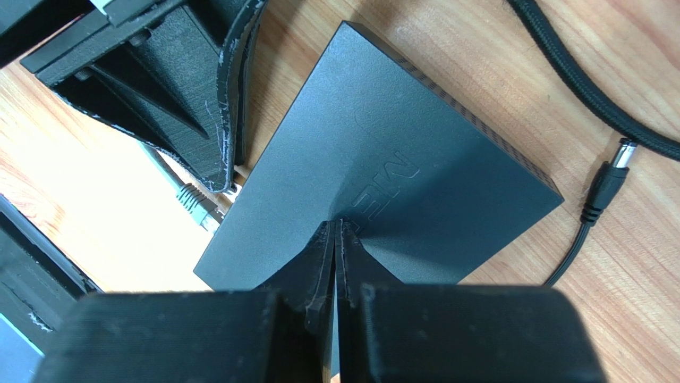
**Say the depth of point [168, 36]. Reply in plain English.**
Point [168, 36] appears at a camera distance of 105mm.

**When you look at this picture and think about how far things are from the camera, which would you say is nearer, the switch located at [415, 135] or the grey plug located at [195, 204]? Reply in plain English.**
The switch located at [415, 135] and the grey plug located at [195, 204] differ in depth, and the closer of them is the switch.

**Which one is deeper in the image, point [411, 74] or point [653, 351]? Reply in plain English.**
Seen from the camera, of point [653, 351] and point [411, 74] the further one is point [653, 351].

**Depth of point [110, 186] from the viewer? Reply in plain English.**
From the viewpoint of this photo, point [110, 186] is 235mm away.

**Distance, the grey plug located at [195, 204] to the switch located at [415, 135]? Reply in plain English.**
The distance separating the grey plug located at [195, 204] and the switch located at [415, 135] is roughly 132mm.

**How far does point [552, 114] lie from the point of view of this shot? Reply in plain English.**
The z-distance from the camera to point [552, 114] is 130mm.

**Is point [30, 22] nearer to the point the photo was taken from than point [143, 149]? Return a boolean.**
True

